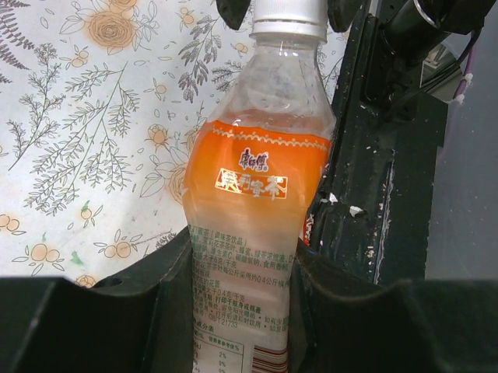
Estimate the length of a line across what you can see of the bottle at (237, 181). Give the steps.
Actual span ≈ 4.4 cm
Endpoints: (186, 171), (313, 196)
Span in pixels = √((313 − 186)² + (196 − 171)²) = 129 px
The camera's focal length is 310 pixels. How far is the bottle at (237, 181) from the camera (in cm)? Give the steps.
Distance = focal length × actual span ÷ span in pixels = 310 × 4.4 ÷ 129 = 10.6 cm
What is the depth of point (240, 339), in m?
0.103
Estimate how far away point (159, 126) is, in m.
0.279
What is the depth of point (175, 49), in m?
0.303
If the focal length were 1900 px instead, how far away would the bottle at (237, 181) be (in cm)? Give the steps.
Distance = focal length × actual span ÷ span in pixels = 1900 × 4.4 ÷ 129 = 64.8 cm
